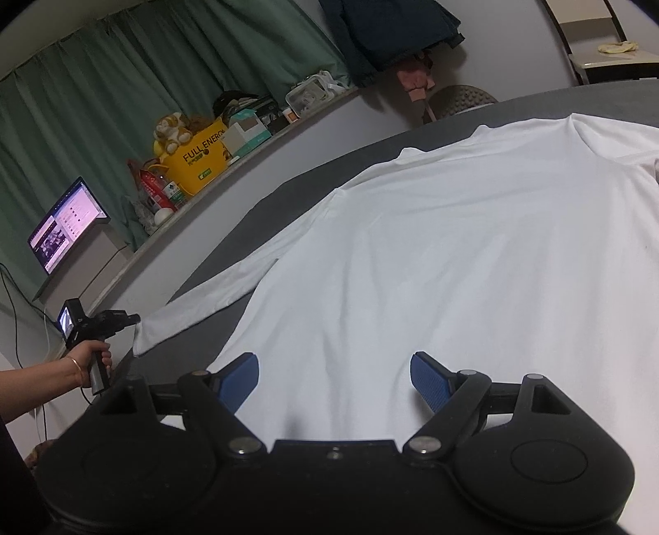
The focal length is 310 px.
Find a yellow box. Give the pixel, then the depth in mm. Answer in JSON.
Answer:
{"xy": [198, 160], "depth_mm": 1118}

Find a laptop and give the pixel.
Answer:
(65, 226)

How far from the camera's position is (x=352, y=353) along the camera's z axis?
0.224 meters

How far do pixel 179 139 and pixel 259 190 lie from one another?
19.49 inches

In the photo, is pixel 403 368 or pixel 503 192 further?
pixel 503 192

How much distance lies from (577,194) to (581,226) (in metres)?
0.045

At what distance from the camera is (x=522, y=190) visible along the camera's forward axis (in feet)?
0.799

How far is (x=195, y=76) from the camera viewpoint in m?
1.254

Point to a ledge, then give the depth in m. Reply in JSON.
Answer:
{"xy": [247, 160], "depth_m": 0.875}

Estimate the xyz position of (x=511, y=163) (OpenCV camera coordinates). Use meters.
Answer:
(0.197, -0.136, 0.284)

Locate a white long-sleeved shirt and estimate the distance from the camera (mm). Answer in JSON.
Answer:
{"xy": [453, 247], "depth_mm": 247}

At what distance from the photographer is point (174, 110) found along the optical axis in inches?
47.20

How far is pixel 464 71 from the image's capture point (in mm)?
1188

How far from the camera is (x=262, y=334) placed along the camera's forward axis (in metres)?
0.316

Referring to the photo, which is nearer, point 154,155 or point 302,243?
point 302,243

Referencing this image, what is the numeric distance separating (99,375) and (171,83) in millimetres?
1477

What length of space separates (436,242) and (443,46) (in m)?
1.518

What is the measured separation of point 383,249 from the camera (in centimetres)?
30.6

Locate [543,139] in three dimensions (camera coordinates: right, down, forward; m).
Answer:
(0.251, -0.177, 0.279)

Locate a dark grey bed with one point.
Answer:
(255, 230)

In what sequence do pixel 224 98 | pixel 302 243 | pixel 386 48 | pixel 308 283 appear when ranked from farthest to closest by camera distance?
pixel 224 98 > pixel 386 48 > pixel 302 243 > pixel 308 283

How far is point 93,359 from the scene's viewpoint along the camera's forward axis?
16.24 inches
